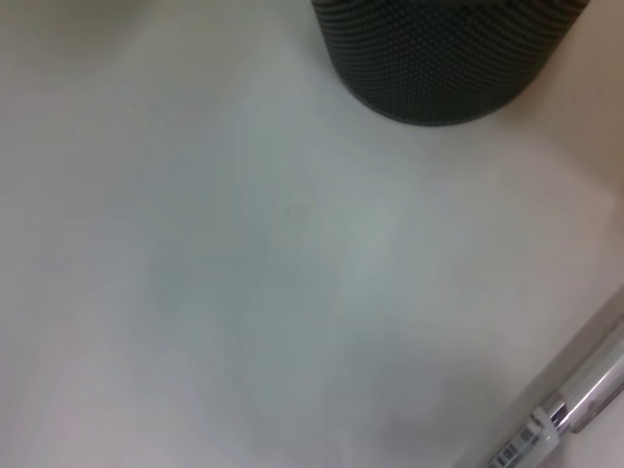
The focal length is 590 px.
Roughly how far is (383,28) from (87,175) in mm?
133

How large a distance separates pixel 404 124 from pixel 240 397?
11.1 centimetres

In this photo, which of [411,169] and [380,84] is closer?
[380,84]

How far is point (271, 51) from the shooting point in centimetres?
21.3

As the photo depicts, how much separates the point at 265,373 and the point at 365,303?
0.140 feet

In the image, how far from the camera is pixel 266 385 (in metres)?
0.206

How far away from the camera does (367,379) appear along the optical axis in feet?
0.661

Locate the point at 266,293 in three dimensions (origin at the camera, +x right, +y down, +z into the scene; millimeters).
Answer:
(-18, 21, 208)

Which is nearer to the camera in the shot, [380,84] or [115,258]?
[380,84]

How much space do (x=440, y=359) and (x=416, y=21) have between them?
113mm

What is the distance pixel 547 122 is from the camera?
19.7 cm

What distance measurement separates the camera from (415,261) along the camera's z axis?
201 mm

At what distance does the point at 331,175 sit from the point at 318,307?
46 millimetres

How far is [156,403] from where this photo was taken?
21.2cm

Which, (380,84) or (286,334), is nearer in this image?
(380,84)

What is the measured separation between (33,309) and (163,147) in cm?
7.7

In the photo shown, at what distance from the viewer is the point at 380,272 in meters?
0.203

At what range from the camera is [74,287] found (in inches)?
8.62

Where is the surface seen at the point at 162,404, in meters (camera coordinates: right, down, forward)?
(-0.055, 0.060, 0.211)

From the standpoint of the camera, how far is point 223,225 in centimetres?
21.2

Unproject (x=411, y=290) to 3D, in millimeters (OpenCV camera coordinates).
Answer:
(32, 19, 201)
